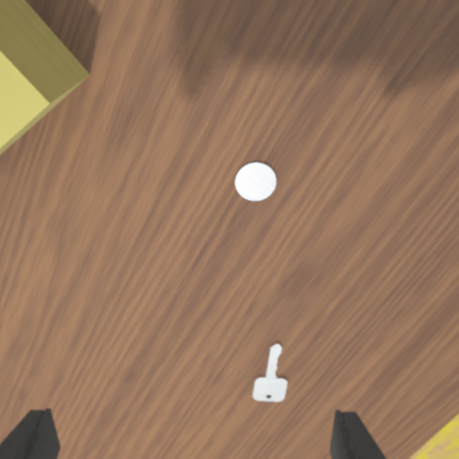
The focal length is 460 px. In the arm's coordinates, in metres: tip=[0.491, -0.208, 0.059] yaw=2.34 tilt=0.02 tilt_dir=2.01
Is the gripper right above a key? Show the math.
Key: pixel (271, 381)
Going straight down, the gripper lands at: (209, 194)
Error right in the image ≈ 0.039 m
Error up in the image ≈ -0.139 m
Image right, in the arm's axes = (cos(yaw), sin(yaw)) = (cos(2.34), sin(2.34)) = (-0.696, 0.718)
Image up, in the arm's axes = (-sin(yaw), cos(yaw)) = (-0.718, -0.696)
Move = error right × image right + error up × image up = 0.039 × (-0.696, 0.718) + (-0.139) × (-0.718, -0.696) = (0.073, 0.125) m
Goal = tip + move = (0.491, -0.208) + (0.073, 0.125) = (0.564, -0.083) m
Distance to move = √(0.073² + 0.125²) = 0.145 m
Lined up (within 0.02 m)? 0.145 ≥ 0.02, so no
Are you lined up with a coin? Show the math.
Coin: pixel (255, 181)
Going straight down, the gripper lands at: (209, 194)
Error right in the image ≈ 0.025 m
Error up in the image ≈ 0.009 m
Image right, in the arm's axes = (cos(yaw), sin(yaw)) = (cos(2.34), sin(2.34)) = (-0.696, 0.718)
Image up, in the arm's axes = (-sin(yaw), cos(yaw)) = (-0.718, -0.696)
Move = error right × image right + error up × image up = 0.025 × (-0.696, 0.718) + 0.009 × (-0.718, -0.696) = (-0.024, 0.012) m
Goal = tip + move = (0.491, -0.208) + (-0.024, 0.012) = (0.467, -0.196) m
Distance to move = √((-0.024)² + 0.012²) = 0.027 m
Lined up (within 0.02 m)? 0.027 ≥ 0.02, so no
